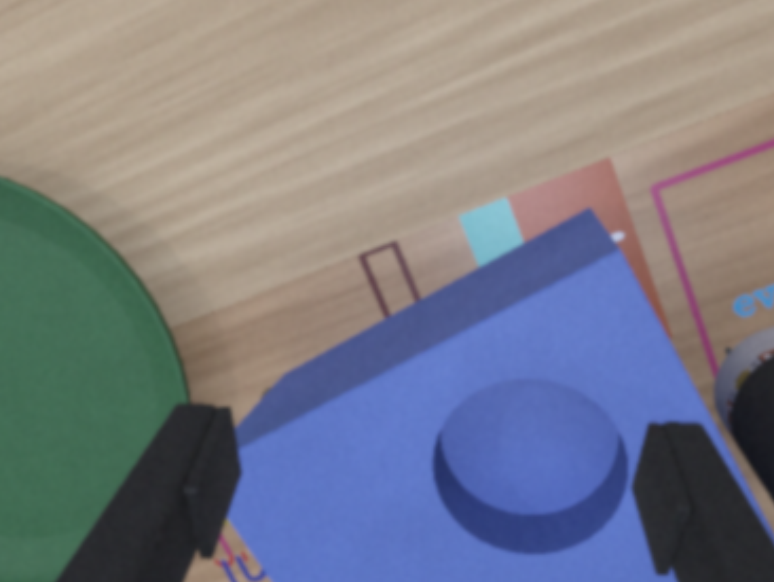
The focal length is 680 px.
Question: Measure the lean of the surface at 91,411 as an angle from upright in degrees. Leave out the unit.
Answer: 90

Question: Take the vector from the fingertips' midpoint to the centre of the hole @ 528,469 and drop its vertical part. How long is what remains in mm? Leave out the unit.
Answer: 32

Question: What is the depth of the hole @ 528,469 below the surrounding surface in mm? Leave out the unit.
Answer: 18

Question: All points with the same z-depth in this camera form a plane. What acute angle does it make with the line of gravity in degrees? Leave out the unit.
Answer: 72

